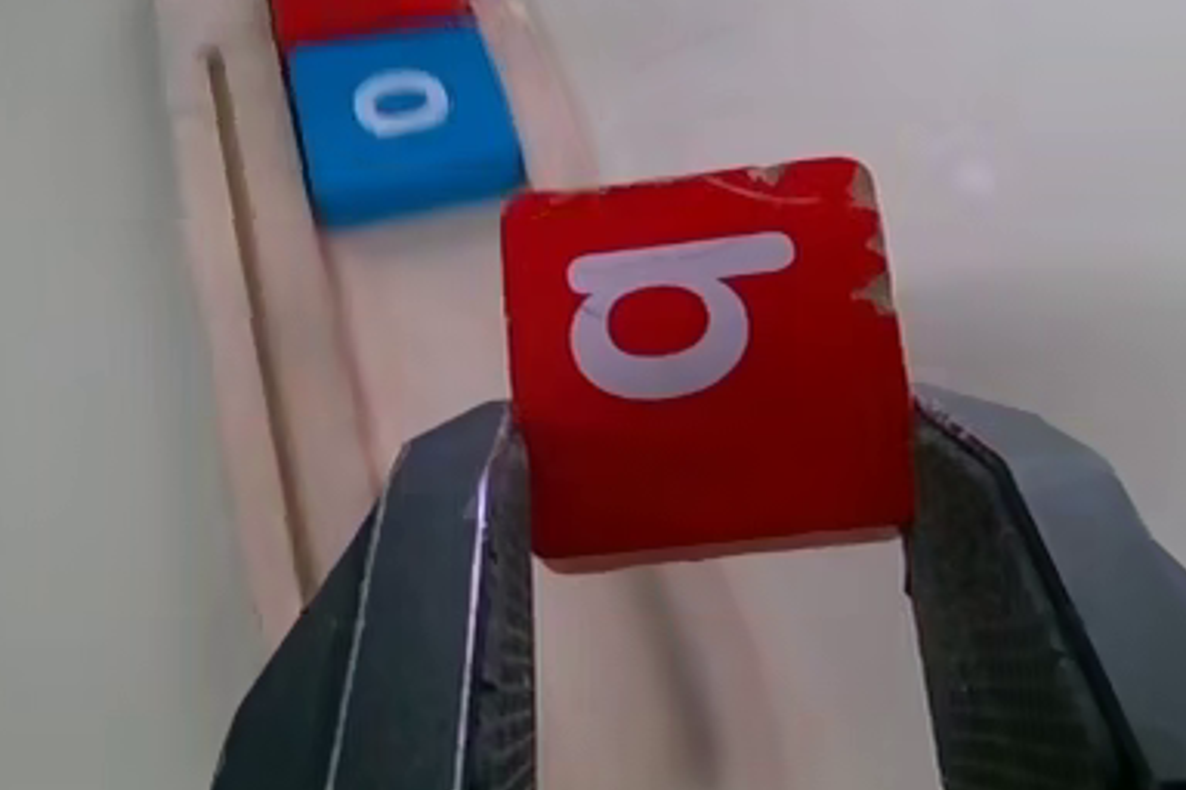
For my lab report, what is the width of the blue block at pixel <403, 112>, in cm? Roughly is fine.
3
